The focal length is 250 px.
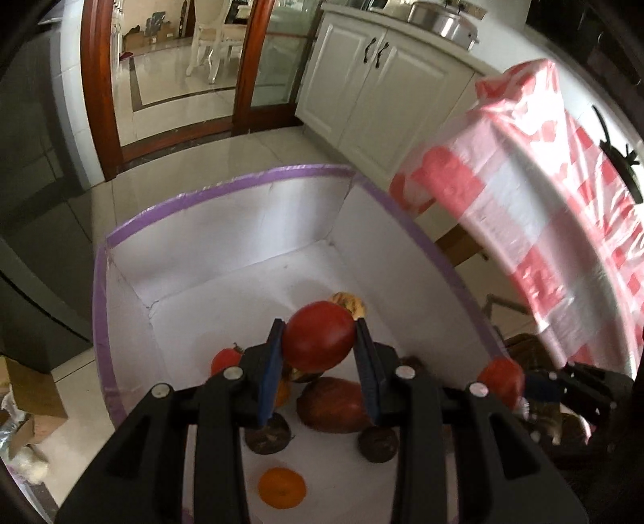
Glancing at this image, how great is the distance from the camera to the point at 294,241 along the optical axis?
28.4 cm

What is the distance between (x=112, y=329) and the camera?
10.9cm

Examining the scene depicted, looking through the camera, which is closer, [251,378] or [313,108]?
[251,378]

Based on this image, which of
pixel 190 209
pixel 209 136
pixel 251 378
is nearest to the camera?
pixel 251 378

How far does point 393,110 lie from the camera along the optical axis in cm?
78.8

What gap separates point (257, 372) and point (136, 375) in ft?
0.387

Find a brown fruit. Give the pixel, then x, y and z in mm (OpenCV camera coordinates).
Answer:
(334, 404), at (10, 108, 170)

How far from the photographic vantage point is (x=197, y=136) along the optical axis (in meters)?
1.058

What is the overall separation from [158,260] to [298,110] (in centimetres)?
132.6

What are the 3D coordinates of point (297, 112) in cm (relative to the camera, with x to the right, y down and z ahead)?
(-13.5, -85.9, 120.8)

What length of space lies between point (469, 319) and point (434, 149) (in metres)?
0.144

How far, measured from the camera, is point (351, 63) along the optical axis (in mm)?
795

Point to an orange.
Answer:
[281,486]

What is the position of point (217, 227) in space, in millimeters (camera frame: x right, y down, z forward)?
(-90, -32, 201)

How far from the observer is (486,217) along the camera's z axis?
139 mm

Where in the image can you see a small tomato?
[225,360]

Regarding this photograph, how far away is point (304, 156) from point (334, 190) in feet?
3.431

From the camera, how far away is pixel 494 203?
0.137 m

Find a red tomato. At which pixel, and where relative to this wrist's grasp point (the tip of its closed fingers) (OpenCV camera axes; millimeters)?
(319, 337), offset (0, -5, -30)

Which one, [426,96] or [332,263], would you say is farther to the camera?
[426,96]

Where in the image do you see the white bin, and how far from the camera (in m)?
(225, 226), 0.205 m

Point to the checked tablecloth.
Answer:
[535,209]

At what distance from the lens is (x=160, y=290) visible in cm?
20.5
